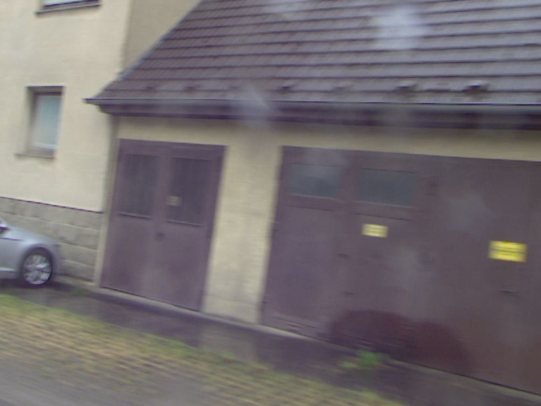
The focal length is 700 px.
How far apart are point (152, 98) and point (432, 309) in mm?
5353

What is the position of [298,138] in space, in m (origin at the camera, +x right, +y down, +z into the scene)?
(0.37, -0.91, 10.27)

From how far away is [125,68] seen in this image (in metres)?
12.4

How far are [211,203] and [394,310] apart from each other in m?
3.40

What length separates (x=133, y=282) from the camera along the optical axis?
11.8 metres

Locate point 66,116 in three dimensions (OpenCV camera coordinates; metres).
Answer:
(-3.95, -1.62, 13.10)

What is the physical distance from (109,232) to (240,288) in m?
2.99

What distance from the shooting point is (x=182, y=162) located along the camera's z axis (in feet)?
37.8

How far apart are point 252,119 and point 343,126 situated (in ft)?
4.95

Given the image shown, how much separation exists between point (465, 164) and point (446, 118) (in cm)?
65

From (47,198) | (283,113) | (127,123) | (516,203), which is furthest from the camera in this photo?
(47,198)

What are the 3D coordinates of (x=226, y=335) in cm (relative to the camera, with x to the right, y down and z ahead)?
(-64, 179, 983)

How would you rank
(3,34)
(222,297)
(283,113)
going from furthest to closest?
(3,34), (222,297), (283,113)

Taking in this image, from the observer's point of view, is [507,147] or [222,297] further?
[222,297]

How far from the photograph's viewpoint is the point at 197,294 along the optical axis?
11.0 m

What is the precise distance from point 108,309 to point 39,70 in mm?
5905

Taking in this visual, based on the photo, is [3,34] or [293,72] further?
[3,34]

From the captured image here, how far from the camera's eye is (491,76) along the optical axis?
888 cm

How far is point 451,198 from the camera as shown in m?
8.98

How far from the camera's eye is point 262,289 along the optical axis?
1038cm

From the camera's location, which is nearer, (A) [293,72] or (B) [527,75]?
(B) [527,75]

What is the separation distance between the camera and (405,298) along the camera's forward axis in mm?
9176

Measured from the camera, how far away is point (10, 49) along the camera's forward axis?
47.1 ft
